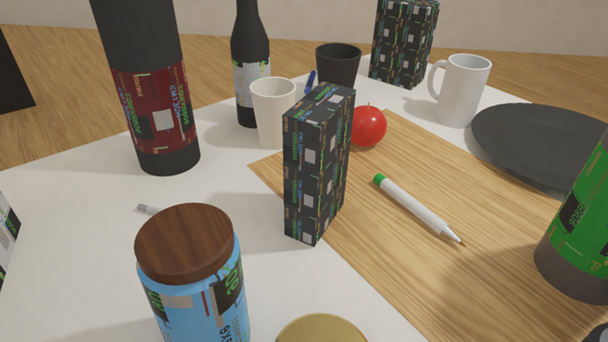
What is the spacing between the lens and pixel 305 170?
14.84 inches

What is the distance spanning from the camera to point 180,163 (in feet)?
1.750

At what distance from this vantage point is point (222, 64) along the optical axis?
268.6 centimetres

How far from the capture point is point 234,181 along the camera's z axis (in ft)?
1.743

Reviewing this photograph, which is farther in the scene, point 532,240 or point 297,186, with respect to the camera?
point 532,240

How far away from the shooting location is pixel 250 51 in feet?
1.838

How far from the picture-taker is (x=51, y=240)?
441mm

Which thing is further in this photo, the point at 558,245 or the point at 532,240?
the point at 532,240

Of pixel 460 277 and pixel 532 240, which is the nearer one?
pixel 460 277

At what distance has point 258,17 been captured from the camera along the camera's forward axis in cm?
55.5

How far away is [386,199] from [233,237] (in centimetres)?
28.6

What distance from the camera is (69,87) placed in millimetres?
2351

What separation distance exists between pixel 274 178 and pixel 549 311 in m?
0.352

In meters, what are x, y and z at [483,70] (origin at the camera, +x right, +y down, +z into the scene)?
(0.279, -0.157, 0.590)

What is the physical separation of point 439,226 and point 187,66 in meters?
2.530

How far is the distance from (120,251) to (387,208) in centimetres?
32.4

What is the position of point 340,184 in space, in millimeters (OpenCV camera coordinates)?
(43, 17, 454)
